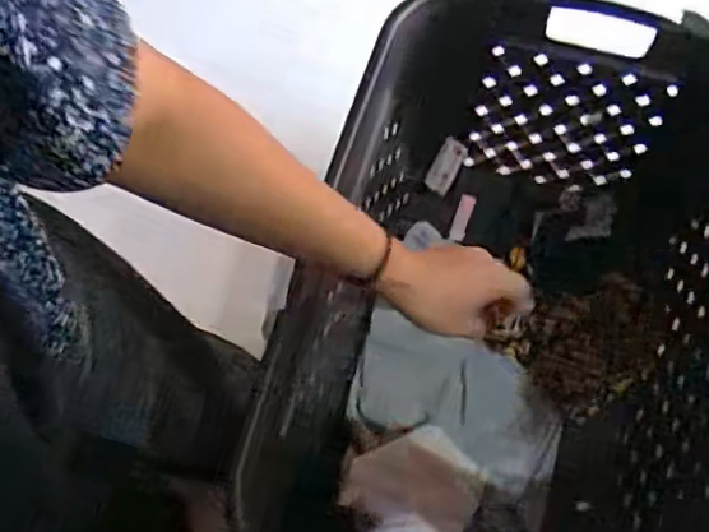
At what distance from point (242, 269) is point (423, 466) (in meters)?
0.541

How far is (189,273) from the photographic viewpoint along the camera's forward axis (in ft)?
3.751

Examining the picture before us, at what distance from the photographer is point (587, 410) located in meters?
0.717

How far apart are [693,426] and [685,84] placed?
12.48 inches

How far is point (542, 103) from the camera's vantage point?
0.751 meters

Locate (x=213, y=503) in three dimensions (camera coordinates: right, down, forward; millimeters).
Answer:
(-102, 172, 518)

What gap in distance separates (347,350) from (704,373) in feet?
1.081

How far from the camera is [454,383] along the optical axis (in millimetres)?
739

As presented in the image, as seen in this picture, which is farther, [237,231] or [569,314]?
[569,314]

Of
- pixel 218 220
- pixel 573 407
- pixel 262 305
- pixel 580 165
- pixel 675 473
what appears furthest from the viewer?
pixel 262 305

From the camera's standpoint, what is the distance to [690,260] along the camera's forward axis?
0.698 metres

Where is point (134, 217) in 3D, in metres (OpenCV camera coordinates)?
(-0.332, -0.073, 1.083)

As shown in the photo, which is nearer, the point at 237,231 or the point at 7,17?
the point at 7,17

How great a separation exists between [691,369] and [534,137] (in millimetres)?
294

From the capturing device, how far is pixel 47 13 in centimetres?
26.3

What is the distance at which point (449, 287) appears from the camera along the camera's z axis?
532mm

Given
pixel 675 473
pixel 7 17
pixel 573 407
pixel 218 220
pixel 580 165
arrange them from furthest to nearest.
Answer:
1. pixel 580 165
2. pixel 573 407
3. pixel 675 473
4. pixel 218 220
5. pixel 7 17

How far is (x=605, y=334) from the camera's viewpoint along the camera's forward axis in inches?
28.25

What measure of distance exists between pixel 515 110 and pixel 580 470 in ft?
1.237

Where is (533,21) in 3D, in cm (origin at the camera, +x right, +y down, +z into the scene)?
(16.8, -23.0, 67.4)

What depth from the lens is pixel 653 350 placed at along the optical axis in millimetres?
703

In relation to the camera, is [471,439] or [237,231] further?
[471,439]

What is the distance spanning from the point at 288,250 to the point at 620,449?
0.413m
